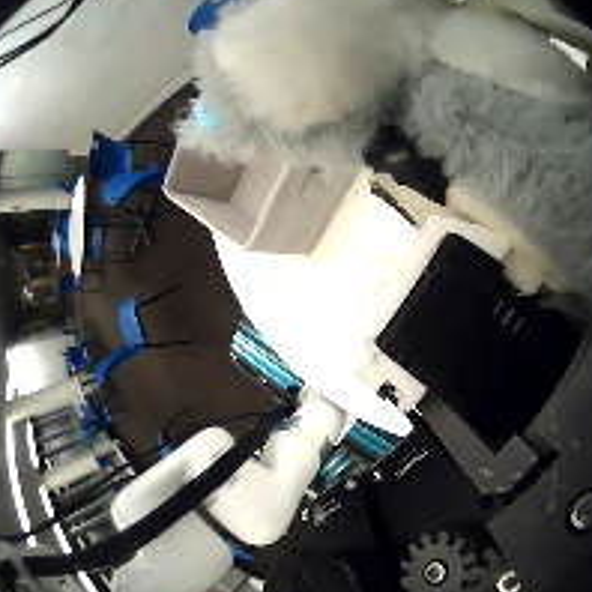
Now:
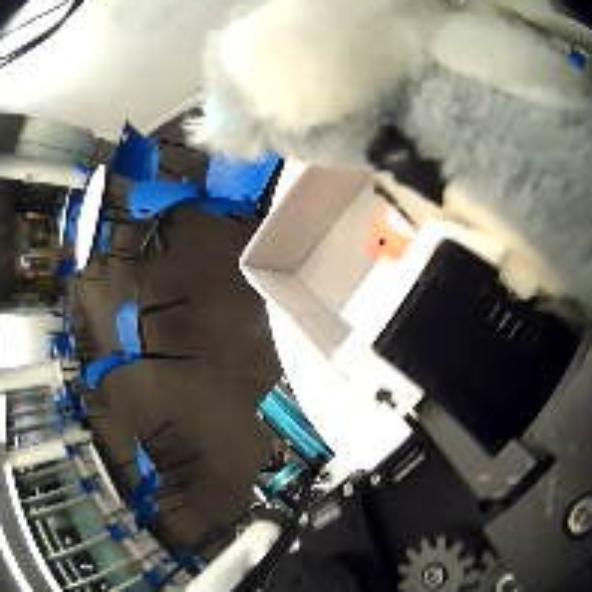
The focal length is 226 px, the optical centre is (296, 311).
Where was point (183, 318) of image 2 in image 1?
[180, 304]
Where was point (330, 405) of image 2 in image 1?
[279, 320]
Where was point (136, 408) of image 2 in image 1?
[152, 403]
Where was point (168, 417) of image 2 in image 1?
[183, 404]
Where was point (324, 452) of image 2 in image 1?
[294, 383]
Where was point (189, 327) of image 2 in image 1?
[187, 312]
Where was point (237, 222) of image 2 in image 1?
hidden
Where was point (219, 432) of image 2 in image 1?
[230, 409]
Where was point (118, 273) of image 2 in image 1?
[113, 276]
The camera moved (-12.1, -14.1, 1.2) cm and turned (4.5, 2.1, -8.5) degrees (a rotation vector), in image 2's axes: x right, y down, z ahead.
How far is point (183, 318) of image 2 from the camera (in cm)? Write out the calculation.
In image 1: (180, 304)
Lens distortion: too large to triangulate
Depth ≈ 200.7 cm
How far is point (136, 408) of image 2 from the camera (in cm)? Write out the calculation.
In image 1: (152, 403)
Lens distortion: too large to triangulate
Depth ≈ 261.6 cm
